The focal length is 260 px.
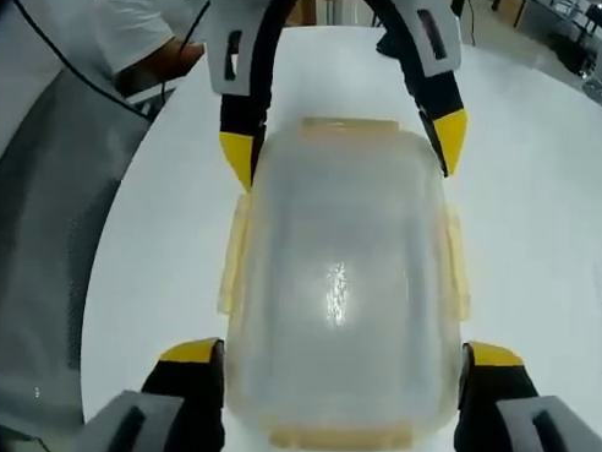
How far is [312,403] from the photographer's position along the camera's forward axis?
0.123 m

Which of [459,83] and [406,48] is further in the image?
[459,83]

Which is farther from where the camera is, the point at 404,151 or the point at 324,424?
the point at 404,151

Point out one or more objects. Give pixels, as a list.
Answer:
- grey mesh chair (31, 248)

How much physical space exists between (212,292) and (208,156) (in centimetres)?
14.3

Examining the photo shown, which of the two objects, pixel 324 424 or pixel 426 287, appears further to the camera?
pixel 426 287

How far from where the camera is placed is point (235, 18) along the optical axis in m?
0.094

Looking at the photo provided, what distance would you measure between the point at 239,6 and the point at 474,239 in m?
0.239

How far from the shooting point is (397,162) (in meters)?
0.168

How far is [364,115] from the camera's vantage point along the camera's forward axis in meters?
0.260

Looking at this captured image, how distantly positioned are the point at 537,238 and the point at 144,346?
386mm

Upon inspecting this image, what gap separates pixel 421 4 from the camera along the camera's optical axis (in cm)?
7.3

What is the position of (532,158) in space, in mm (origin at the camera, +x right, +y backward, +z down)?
(285, -215, -84)

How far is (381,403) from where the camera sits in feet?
0.388

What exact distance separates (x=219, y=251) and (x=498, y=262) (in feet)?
0.794

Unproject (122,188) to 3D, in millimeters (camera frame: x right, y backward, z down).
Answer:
(-221, -259, -43)

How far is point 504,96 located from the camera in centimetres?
26.9

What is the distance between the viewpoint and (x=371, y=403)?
0.391 feet
